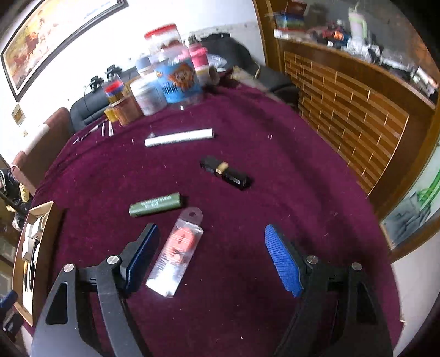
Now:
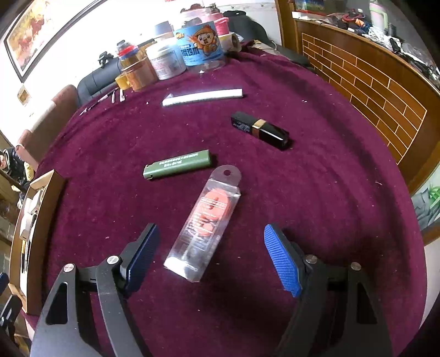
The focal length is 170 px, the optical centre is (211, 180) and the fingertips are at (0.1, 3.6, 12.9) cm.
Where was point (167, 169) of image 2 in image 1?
[147, 210]
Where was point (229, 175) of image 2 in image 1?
[193, 216]
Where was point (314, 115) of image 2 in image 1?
[277, 152]
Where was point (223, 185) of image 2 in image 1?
[188, 224]
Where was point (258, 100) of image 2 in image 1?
[228, 140]
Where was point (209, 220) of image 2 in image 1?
[177, 252]
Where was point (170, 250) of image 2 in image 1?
[150, 273]
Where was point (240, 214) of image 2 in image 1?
[203, 247]
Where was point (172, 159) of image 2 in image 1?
[151, 200]
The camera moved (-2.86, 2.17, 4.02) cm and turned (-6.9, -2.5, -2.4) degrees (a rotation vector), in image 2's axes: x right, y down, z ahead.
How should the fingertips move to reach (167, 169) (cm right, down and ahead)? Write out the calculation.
In image 1: (147, 210)
Lens distortion: too large to triangulate
Estimated depth ≈ 18.2 cm
Right of the camera = (x − centre x) × depth ÷ focal length = (167 − 211) × 18.2 ÷ 170 = -4.7 cm
Down from the camera = (y − centre y) × depth ÷ focal length = (169 − 180) × 18.2 ÷ 170 = -1.2 cm
Offset = (right, down, depth) − fingertips = (-4.7, -1.2, 18.2) − (0.1, 3.6, 12.9) = (-4.8, -4.8, 5.3) cm
Between the fingers? no
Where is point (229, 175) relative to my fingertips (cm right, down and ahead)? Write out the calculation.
In image 1: (193, 216)
Lens distortion: small
Corrected for the turn = (193, 216) rotated by (6.9, 2.5, 2.4) degrees = (200, 194)
Shift in x = 200 − 229 = -29 px
Pixels from centre = 200 − 211 = -11 px
Depth = (focal length × move right − pixels from centre × move ahead) ÷ shift = (170 × (-2.86) − (-11) × 4.02) ÷ (-29) = (-486.2 − (-44.22)) ÷ (-29) = -441.98 ÷ (-29) = 15.2 cm
Right of the camera = (x − centre x) × depth ÷ focal length = (229 − 211) × 15.2 ÷ 170 = 1.6 cm
Down from the camera = (y − centre y) × depth ÷ focal length = (175 − 180) × 15.2 ÷ 170 = -0.4 cm
Offset = (right, down, depth) − fingertips = (1.6, -0.4, 15.2) − (0.1, 3.6, 12.9) = (1.5, -4.0, 2.3) cm
Between the fingers? no
